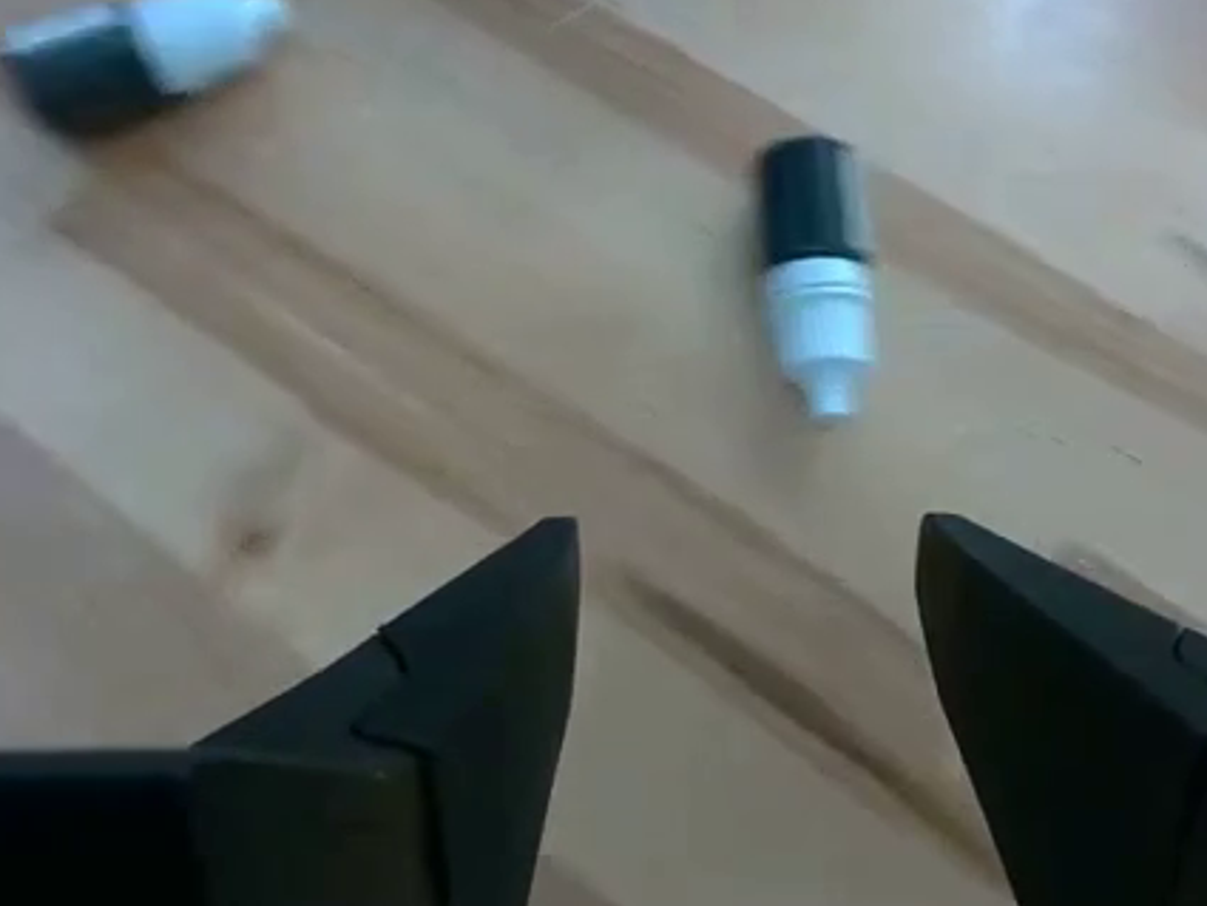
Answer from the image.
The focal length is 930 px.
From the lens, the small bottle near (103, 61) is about 16.3 cm away.
